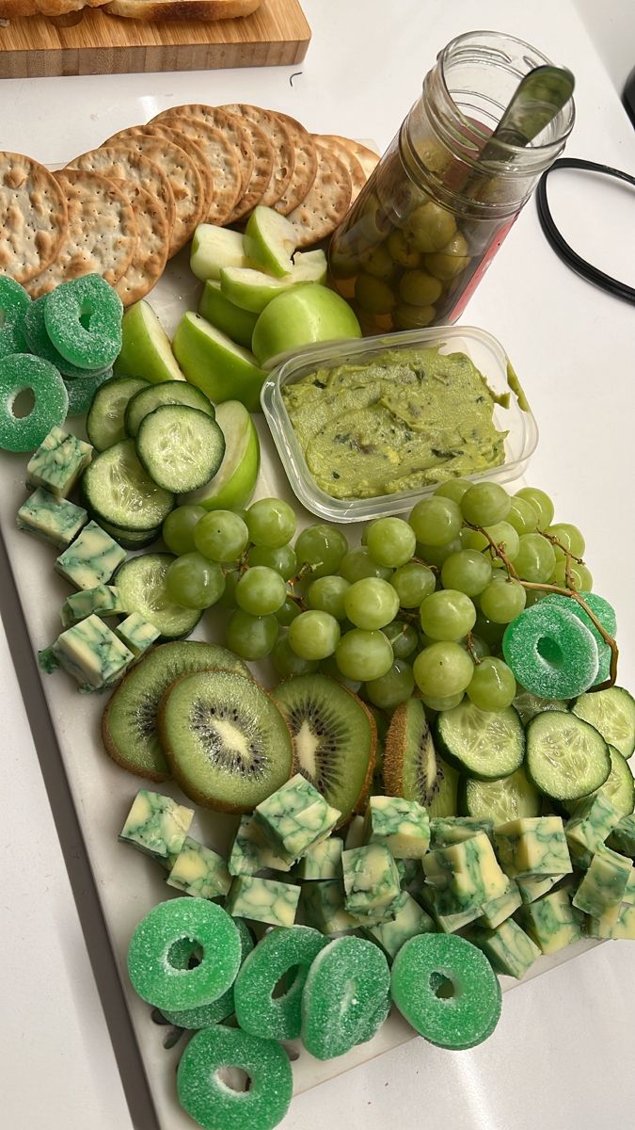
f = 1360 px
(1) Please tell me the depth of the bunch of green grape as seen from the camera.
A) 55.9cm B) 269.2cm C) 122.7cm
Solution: A)
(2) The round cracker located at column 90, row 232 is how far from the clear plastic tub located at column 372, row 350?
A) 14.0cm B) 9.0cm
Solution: A)
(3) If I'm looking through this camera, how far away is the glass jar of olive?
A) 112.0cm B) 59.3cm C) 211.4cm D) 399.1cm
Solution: B)
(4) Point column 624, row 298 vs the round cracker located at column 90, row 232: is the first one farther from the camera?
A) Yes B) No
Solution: A)
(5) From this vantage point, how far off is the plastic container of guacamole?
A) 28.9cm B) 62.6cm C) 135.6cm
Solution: B)
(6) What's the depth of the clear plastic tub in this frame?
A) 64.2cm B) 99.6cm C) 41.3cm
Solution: A)
